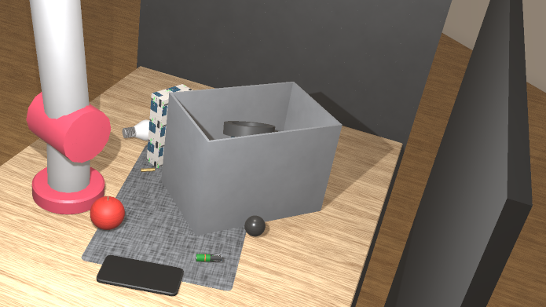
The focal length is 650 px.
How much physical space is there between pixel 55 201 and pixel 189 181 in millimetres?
266

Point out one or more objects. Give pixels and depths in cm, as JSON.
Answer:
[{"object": "bulb", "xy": [137, 130], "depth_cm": 154.3}, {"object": "ball", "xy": [254, 225], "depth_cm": 130.5}, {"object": "battery", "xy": [209, 257], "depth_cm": 123.5}]

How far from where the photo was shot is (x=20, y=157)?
143.2 cm

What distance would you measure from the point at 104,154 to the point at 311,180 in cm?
48.8

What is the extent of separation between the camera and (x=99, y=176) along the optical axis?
1.36 meters

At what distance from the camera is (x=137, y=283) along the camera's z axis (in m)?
1.15

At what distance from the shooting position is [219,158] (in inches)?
48.23

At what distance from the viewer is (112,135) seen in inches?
61.94

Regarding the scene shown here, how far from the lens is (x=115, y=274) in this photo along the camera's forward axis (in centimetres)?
116.1

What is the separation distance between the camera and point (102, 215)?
1235mm

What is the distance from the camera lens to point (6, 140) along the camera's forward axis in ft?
8.58

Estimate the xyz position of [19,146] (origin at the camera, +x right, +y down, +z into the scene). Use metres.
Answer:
(-1.021, -0.028, 2.597)

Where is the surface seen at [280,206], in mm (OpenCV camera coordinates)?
(15, 113, 1377)

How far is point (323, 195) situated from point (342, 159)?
0.25 metres

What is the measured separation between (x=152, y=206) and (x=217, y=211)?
157mm

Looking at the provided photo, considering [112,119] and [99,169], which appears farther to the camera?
[112,119]
